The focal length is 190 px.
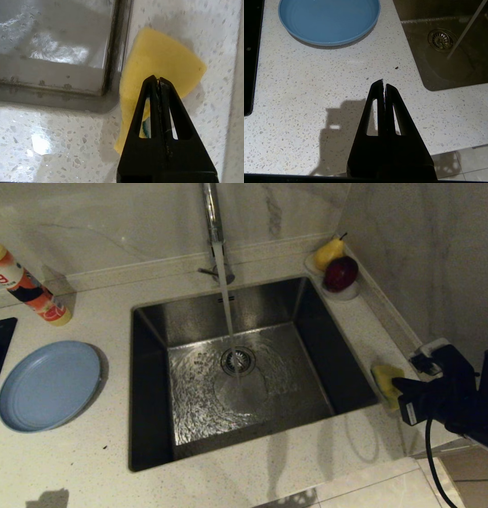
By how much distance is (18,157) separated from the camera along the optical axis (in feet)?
0.454

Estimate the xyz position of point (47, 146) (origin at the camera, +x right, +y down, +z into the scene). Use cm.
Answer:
(-5.3, 4.0, 14.0)

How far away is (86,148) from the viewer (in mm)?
142

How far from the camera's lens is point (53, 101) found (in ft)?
0.500

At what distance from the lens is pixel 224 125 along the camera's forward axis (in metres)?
0.153

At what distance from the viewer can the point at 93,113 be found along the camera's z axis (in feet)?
0.483

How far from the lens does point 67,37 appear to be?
15.3 cm

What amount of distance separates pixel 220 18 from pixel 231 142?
0.110 m

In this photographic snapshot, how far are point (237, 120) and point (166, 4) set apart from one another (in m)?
0.117

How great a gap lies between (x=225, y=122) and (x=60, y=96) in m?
0.141

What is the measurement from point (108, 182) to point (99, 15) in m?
0.133

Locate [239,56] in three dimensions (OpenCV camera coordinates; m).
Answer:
(0.103, -0.031, 0.152)

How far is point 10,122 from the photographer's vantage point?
5.51 inches

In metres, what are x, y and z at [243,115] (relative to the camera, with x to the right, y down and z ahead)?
(0.098, 0.019, 0.139)

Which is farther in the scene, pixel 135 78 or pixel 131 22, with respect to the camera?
pixel 131 22

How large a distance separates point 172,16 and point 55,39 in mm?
99

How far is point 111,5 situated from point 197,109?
11.2 cm

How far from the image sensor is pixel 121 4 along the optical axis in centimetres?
15.4

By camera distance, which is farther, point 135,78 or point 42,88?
point 42,88

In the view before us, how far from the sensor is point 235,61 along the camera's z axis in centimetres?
15.4

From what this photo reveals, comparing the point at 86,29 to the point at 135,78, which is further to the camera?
the point at 86,29
